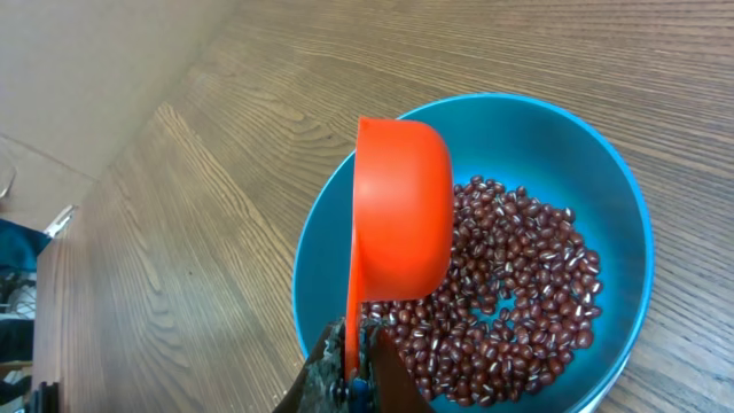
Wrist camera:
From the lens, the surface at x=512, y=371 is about 7.0 in away.
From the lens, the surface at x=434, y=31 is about 16.0 in away.
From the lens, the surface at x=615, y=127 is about 10.0 in away.
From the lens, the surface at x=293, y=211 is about 15.7 in away.
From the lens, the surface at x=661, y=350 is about 7.5 in away.
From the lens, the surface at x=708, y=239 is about 7.9 in away.
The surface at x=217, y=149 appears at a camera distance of 21.9 in.
